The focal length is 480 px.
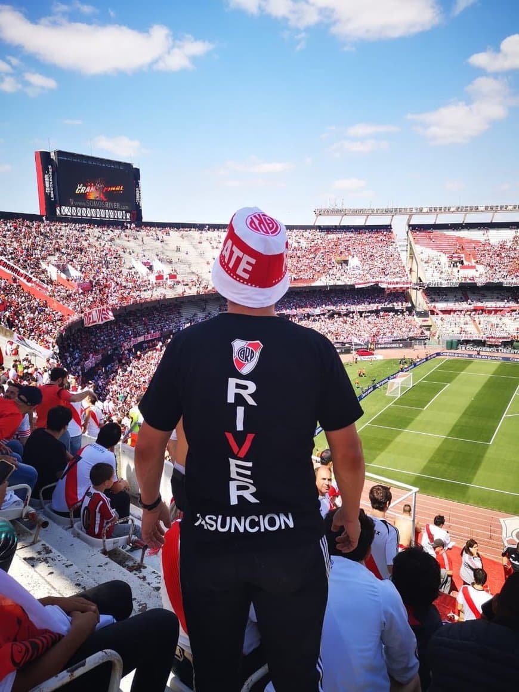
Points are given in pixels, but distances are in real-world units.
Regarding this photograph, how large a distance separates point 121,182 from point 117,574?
1870 inches

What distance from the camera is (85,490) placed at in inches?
194

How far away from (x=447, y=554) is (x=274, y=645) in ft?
35.7

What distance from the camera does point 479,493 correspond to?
17.5 metres

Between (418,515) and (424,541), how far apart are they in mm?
6154

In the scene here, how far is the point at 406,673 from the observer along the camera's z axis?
2.53m

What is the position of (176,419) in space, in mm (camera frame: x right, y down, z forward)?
(-347, 307, 2025)

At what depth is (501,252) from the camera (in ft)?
183

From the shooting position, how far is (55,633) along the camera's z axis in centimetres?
216

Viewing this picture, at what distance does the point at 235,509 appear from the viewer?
187 centimetres

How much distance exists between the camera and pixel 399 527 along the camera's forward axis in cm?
804

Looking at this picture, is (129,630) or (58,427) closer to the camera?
(129,630)

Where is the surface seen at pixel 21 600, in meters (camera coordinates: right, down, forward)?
(-1.03, 1.10, 2.09)

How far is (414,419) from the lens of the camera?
26.0 metres

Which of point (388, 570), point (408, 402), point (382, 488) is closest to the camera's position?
point (388, 570)

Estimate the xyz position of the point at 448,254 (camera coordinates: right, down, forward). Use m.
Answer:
(22.46, -10.86, 57.16)

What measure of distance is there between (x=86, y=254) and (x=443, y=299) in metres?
37.8

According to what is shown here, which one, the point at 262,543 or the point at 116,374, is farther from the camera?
the point at 116,374

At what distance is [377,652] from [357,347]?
140 feet

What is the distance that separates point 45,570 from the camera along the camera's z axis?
3.58 metres

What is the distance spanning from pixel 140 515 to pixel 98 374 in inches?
954

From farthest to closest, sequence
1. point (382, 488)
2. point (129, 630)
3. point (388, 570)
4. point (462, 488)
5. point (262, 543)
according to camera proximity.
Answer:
1. point (462, 488)
2. point (382, 488)
3. point (388, 570)
4. point (129, 630)
5. point (262, 543)

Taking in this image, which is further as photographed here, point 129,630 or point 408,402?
point 408,402
